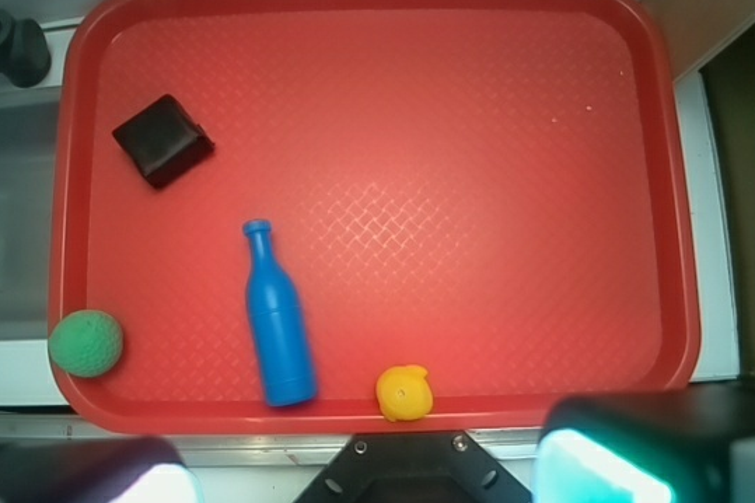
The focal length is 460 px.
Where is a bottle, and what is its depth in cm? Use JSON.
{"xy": [276, 314], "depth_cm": 27.4}
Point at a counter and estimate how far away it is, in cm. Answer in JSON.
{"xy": [244, 500], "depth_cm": 29.0}
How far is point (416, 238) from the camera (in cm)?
29.9
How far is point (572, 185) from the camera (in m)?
0.304
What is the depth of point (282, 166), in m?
0.303
